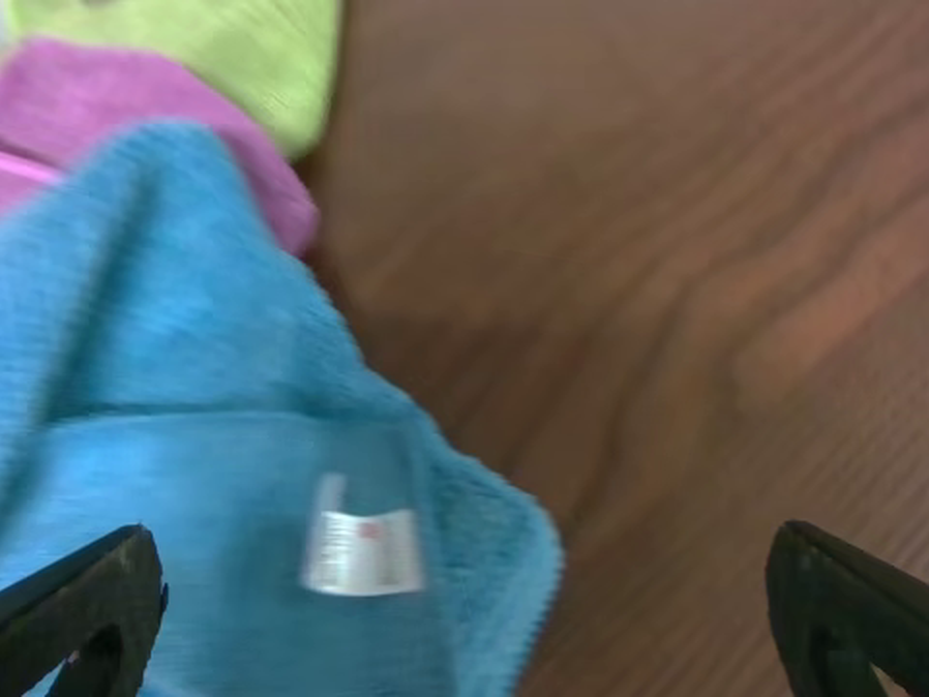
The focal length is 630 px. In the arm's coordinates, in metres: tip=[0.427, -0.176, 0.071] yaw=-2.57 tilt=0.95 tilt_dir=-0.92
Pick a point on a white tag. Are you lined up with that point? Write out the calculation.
White tag: pixel (364, 562)
Going straight down, the gripper lands at: (480, 618)
Gap right in the image: about -0.025 m
Gap up in the image: about 0.011 m
Image right, in the arm's axes = (cos(yaw), sin(yaw)) = (cos(-2.57), sin(-2.57)) = (-0.841, -0.541)
Image up, in the arm's axes = (-sin(yaw), cos(yaw)) = (0.541, -0.841)
Move = gap right * image right + gap up * image up = -0.025 * (-0.841, -0.541) + 0.011 * (0.541, -0.841) = (0.027, 0.004) m
Goal = tip + move = (0.427, -0.176) + (0.027, 0.004) = (0.454, -0.172) m
Distance to move = sqrt(0.027^2 + 0.004^2) = 0.027 m
Lined up (within 0.02 m)? 0.027 >= 0.02, so no
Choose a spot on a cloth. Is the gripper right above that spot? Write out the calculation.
Cloth: pixel (105, 376)
Going straight down, the gripper lands at: (480, 618)
Gap right in the image: about -0.091 m
Gap up in the image: about 0.054 m
Image right, in the arm's axes = (cos(yaw), sin(yaw)) = (cos(-2.57), sin(-2.57)) = (-0.841, -0.541)
Image up, in the arm's axes = (-sin(yaw), cos(yaw)) = (0.541, -0.841)
Move = gap right * image right + gap up * image up = -0.091 * (-0.841, -0.541) + 0.054 * (0.541, -0.841) = (0.106, 0.004) m
Goal = tip + move = (0.427, -0.176) + (0.106, 0.004) = (0.533, -0.172) m
Distance to move = sqrt(0.106^2 + 0.004^2) = 0.106 m
Lined up (within 0.02 m)? 0.106 >= 0.02, so no
